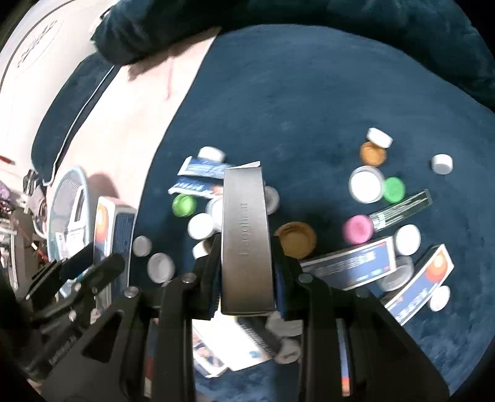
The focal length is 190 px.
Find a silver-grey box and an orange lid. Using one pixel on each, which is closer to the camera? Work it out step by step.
Silver-grey box: at (246, 229), depth ≈ 10.3 cm
Orange lid: at (295, 240), depth ≈ 17.3 cm
Compare the depths: 10.3 < 17.3
Closer to the camera: silver-grey box
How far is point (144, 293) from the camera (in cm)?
7.1
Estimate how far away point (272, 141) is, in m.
0.207
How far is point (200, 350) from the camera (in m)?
0.176
